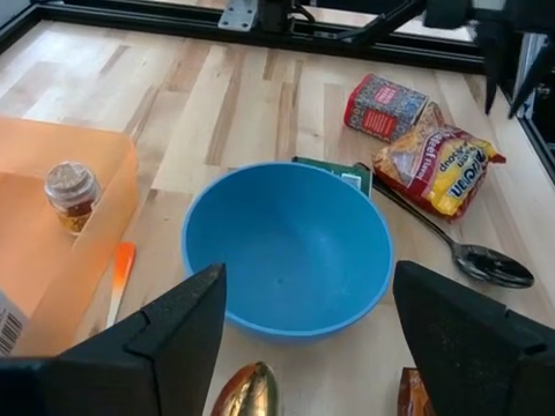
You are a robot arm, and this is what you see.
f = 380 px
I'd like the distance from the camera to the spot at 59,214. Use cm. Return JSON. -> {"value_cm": 31.0}
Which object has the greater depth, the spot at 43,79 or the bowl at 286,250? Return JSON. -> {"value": "spot at 43,79"}
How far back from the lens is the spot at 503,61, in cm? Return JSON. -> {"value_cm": 35.9}
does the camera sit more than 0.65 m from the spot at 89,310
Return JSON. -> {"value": false}
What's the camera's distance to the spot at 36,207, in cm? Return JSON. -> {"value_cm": 34.7}
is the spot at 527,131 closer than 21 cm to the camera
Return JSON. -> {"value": false}
